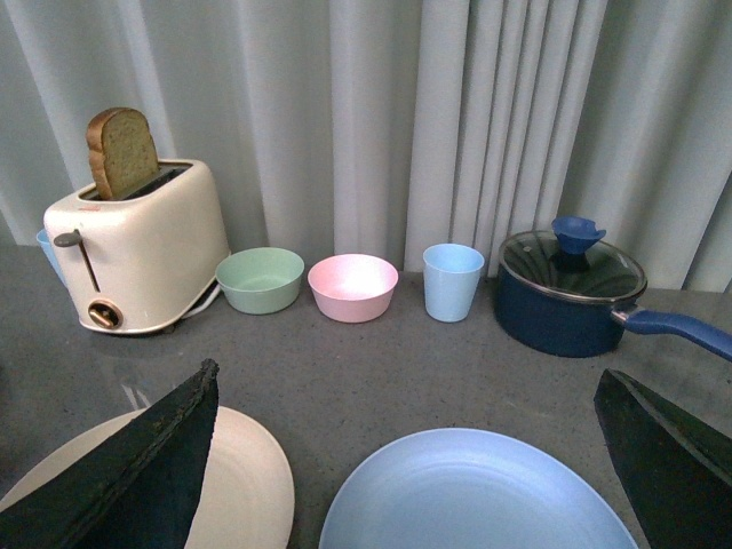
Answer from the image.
Ignore everything else; how wide is the green bowl at (257, 279)? Report lengths in cm. Number only.
10.8

Looking at this photo, what's the depth of the green bowl at (257, 279)? Report lengths in cm. Number only.
64.9

How wide is the blue cup at (443, 303) where the fingers would close on it? Report lengths in cm. Number only.
6.3

I'd like to know which is nearer the camera: the blue plate at (466, 488) or the blue cup at (443, 303).
blue plate

Give your best guess for how wide the toaster at (138, 256) is. Report lengths in cm. Number only.
20.6

